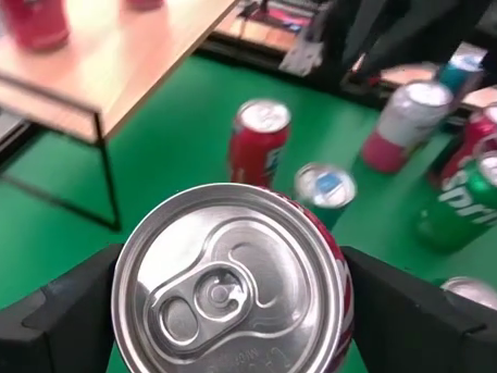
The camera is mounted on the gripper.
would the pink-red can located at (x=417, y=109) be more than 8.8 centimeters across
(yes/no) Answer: no
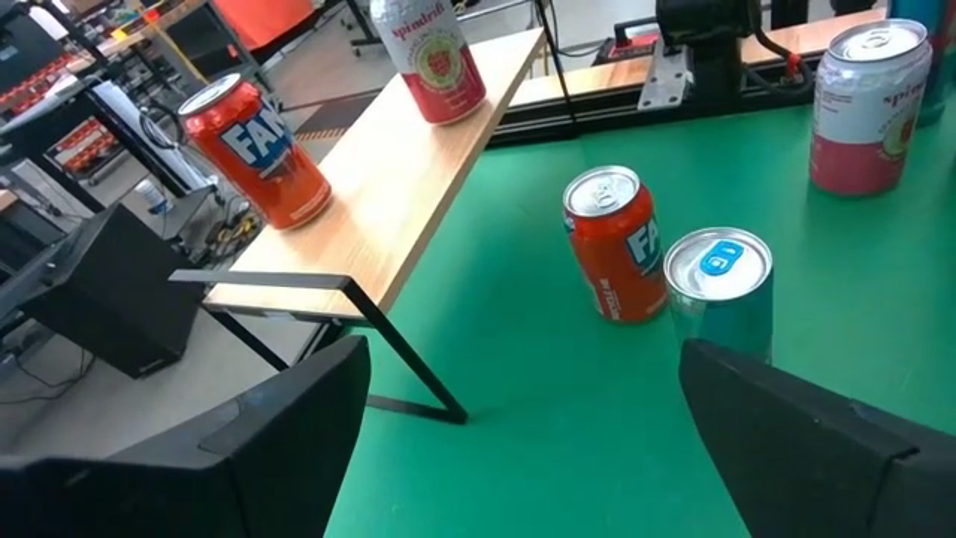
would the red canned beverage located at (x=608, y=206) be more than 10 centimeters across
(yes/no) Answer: no
